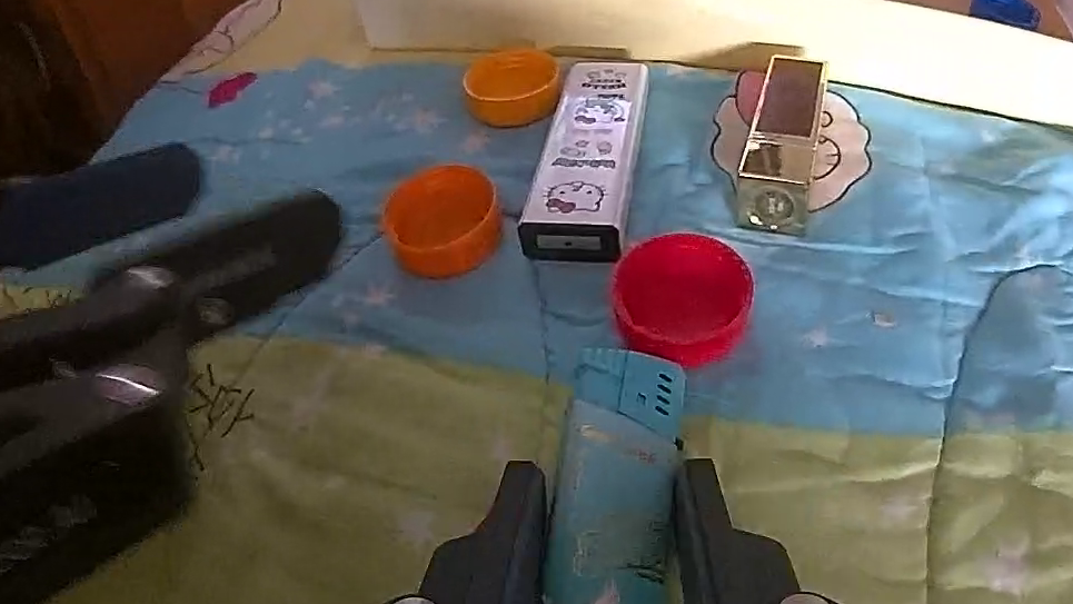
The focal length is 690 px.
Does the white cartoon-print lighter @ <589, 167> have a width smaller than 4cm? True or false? true
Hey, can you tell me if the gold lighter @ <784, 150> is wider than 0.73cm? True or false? true
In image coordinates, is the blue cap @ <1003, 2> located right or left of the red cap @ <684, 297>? right
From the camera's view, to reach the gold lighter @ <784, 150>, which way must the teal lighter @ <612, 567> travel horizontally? right
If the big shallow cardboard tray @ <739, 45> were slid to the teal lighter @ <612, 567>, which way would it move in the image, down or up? down
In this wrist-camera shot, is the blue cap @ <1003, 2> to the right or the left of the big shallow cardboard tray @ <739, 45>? right
